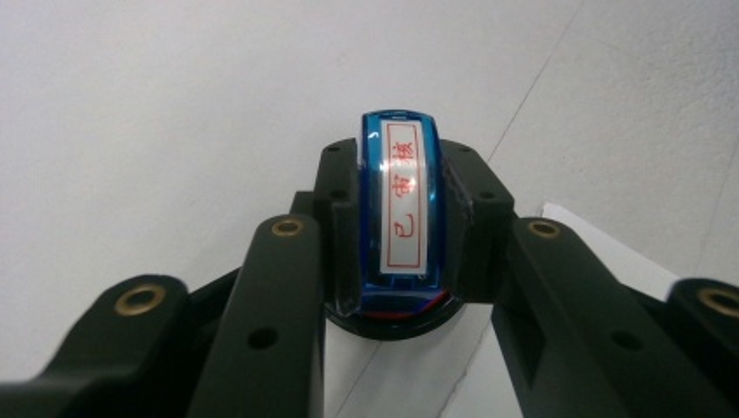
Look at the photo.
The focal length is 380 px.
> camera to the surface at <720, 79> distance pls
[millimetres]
185
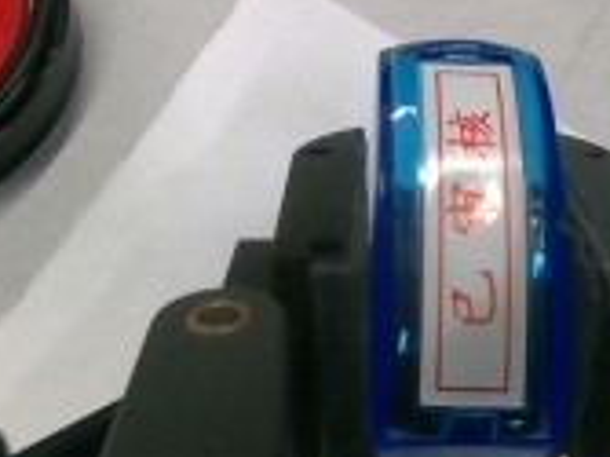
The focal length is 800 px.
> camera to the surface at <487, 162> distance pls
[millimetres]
97
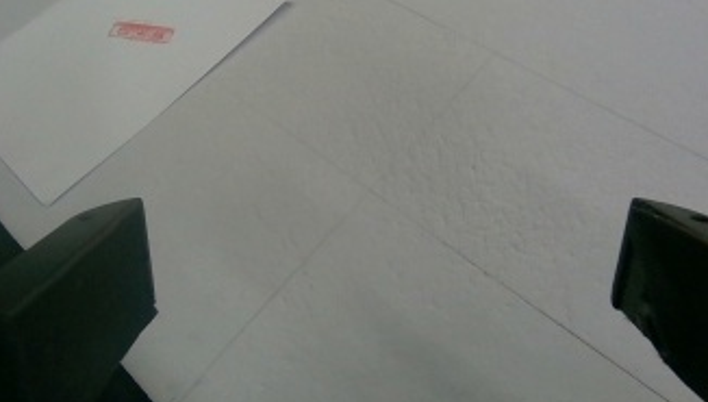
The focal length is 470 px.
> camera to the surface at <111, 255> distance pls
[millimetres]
77
